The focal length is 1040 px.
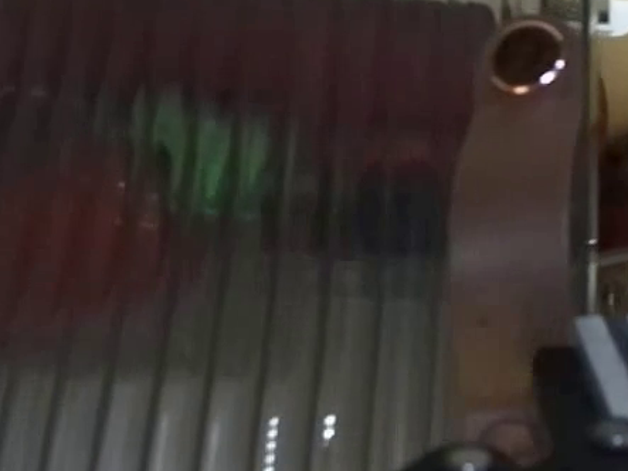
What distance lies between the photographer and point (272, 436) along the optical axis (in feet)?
0.82

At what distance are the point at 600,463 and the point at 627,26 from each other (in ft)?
0.65

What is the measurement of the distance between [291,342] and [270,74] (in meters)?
0.07

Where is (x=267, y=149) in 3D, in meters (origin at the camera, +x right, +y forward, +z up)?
(-0.012, 0.273, 0.022)

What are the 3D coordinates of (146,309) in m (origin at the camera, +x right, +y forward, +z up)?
(-0.041, 0.263, -0.019)

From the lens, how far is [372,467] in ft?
0.81

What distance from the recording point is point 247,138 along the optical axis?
275 millimetres

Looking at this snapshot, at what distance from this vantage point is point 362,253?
262 millimetres

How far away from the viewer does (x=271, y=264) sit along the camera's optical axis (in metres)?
0.26

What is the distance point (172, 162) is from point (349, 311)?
6.1 cm

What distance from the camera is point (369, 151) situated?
270 mm

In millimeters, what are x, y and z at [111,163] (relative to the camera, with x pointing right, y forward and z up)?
(-52, 276, 18)

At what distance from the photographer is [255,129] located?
0.903 feet

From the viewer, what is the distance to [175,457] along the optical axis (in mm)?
251

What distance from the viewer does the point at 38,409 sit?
0.26m
